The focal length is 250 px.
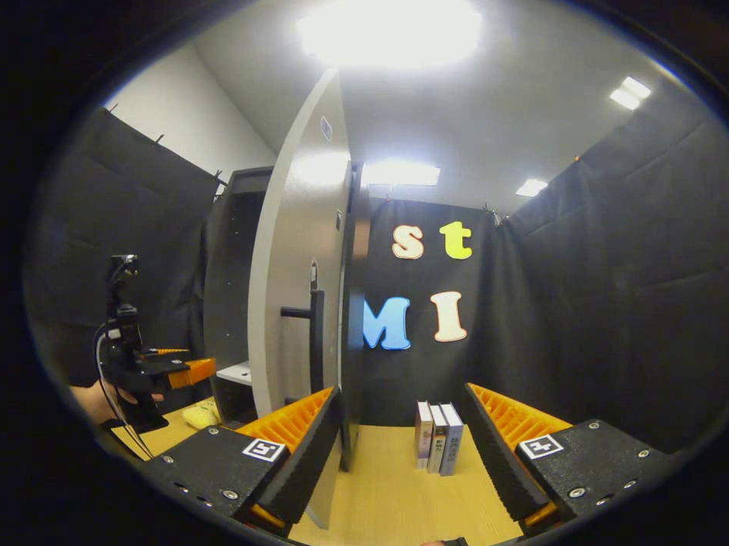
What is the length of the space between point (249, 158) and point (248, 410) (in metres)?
2.581

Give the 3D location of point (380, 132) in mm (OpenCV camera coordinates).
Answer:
(109, -1661, 2164)

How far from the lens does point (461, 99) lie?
1.485 metres

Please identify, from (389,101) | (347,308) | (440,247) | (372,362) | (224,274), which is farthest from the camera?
(389,101)

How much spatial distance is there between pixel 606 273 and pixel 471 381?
83.8 centimetres

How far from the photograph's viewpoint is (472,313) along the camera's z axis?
114.1 cm

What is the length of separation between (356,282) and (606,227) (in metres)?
0.787

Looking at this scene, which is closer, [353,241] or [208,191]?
[353,241]

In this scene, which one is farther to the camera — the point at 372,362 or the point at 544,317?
the point at 372,362

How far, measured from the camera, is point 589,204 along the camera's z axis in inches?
20.95

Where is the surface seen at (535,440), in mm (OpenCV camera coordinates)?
(62, 74, 55)

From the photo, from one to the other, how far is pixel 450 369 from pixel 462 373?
0.221ft

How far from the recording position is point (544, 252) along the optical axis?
808mm

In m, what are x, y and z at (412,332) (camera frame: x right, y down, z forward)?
(0.225, 0.329, 1.139)

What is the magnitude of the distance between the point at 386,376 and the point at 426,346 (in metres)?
0.253

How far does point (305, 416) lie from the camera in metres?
0.111

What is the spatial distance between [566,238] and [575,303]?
0.918 ft

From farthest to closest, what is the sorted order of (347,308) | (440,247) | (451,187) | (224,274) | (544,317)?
(451,187), (440,247), (544,317), (224,274), (347,308)

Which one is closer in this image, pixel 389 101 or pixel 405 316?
pixel 405 316

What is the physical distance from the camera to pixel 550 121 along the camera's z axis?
1352 millimetres

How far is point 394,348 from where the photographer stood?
1114 millimetres

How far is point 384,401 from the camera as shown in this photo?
101.2cm

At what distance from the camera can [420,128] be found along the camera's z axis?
2011 mm
